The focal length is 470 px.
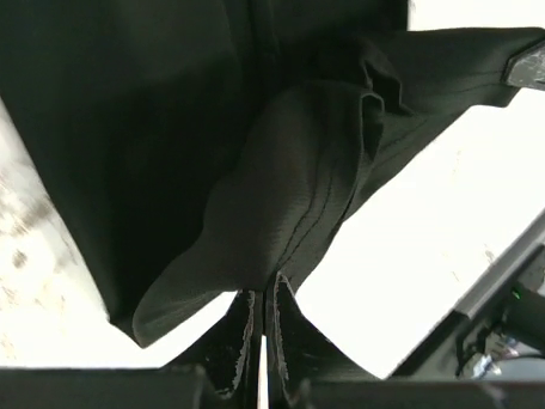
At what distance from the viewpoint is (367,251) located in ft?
1.140

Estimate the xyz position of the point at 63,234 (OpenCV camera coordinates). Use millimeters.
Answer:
(-88, 13, 196)

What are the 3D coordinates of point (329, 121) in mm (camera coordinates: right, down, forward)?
(21, -31, 179)

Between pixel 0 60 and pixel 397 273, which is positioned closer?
pixel 0 60

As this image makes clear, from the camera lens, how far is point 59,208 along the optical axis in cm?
19.0

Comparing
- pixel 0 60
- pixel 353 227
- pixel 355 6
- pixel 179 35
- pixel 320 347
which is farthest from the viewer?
pixel 353 227

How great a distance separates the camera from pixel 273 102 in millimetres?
200

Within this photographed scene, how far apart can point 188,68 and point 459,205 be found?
301 mm

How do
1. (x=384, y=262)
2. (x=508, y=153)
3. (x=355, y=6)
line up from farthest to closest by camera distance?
(x=508, y=153) > (x=384, y=262) > (x=355, y=6)

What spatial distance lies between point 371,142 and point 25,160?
133 millimetres

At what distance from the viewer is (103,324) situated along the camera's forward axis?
0.220 meters

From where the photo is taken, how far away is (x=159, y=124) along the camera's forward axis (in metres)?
0.210

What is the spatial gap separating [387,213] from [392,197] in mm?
12

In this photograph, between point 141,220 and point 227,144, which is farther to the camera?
point 227,144

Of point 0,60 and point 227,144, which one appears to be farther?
point 227,144

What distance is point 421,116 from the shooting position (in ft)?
0.720

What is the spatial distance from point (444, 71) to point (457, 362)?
1.333 ft

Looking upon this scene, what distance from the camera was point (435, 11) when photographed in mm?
320

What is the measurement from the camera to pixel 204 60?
21.4 cm

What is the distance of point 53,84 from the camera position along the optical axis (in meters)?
0.175

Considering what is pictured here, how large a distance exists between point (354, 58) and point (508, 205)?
0.363 metres

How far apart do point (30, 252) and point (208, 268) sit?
0.079m

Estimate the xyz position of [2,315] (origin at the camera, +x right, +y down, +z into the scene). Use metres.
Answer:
(-0.111, 0.045, 0.188)
